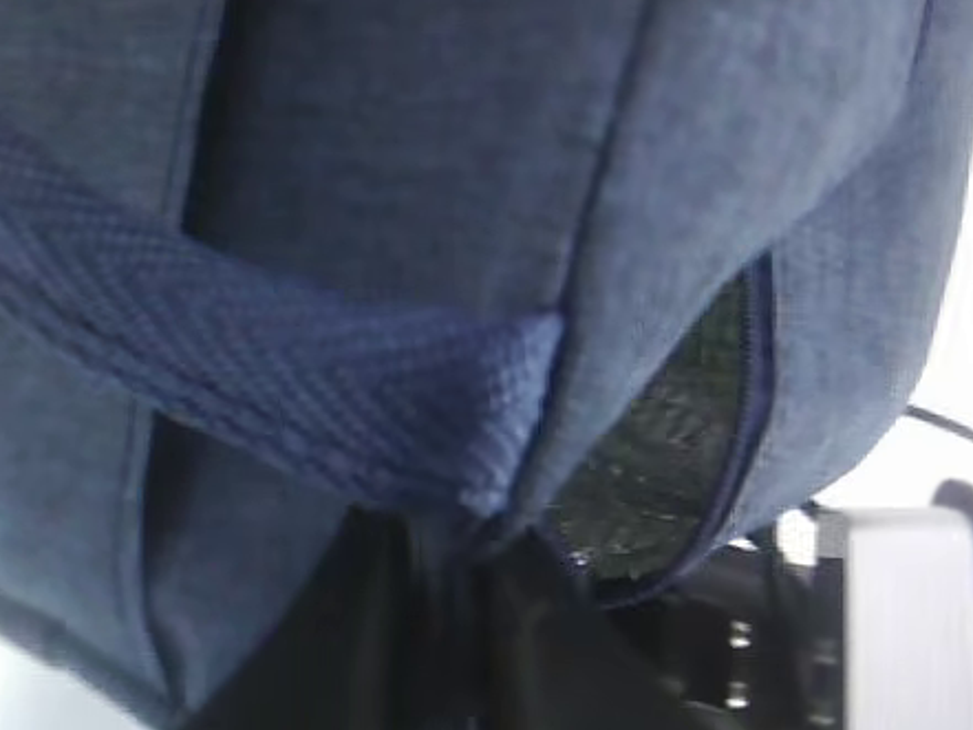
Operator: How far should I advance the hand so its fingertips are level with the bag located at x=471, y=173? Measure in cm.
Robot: 1.0cm.
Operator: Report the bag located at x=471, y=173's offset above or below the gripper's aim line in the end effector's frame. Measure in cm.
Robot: 4.7cm up.
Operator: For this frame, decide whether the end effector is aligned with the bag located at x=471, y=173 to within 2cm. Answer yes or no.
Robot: No.
